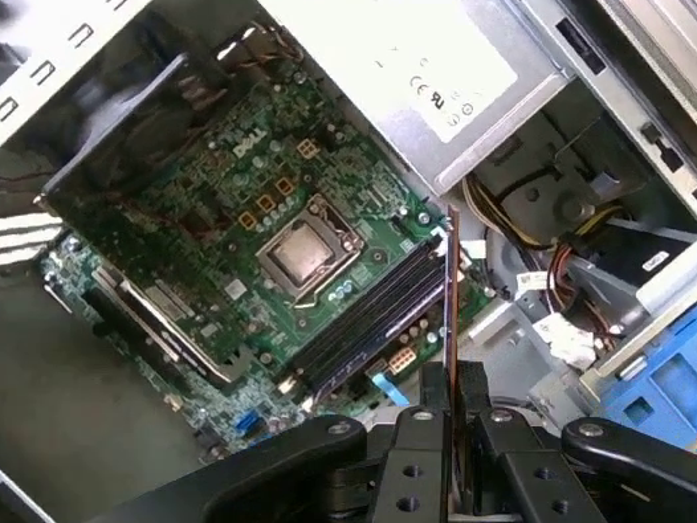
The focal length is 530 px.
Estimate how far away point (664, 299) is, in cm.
23.8
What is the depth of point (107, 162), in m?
0.257
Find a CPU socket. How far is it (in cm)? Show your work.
Pixel: (317, 244)
Endpoints: (276, 284), (342, 219)
Size in the image = √((342 − 276)² + (284 − 219)²) = 93 px
Real size ≈ 6.7 cm
Depth = focal length × real size / size in the image = 530 × 6.7 / 93 = 38.2 cm
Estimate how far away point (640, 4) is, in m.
0.369
